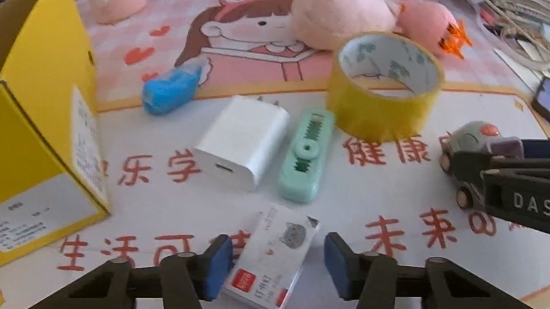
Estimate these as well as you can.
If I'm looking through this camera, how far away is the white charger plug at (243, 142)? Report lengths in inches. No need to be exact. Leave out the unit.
7

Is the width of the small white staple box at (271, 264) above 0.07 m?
no

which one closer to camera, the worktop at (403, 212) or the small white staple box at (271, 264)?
small white staple box

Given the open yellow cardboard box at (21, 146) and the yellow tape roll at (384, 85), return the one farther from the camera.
yellow tape roll

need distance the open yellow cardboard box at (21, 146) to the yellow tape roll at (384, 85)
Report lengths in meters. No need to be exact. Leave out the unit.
0.26

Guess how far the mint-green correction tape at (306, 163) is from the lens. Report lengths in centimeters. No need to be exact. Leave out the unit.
18

